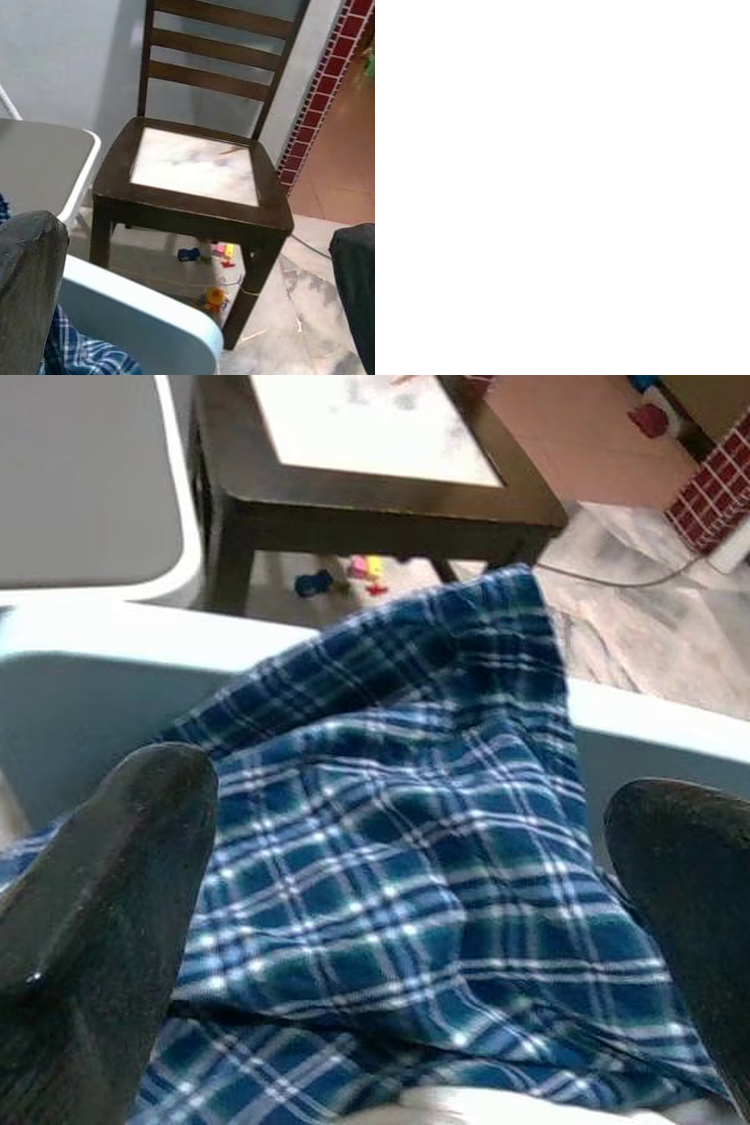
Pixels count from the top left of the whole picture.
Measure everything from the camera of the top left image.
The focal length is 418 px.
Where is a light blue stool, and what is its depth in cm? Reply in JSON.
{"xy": [129, 308], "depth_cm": 35.8}
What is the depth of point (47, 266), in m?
0.088
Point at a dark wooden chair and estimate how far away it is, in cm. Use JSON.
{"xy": [199, 166], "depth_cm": 96.3}
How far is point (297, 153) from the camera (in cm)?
124.6
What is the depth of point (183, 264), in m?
1.309
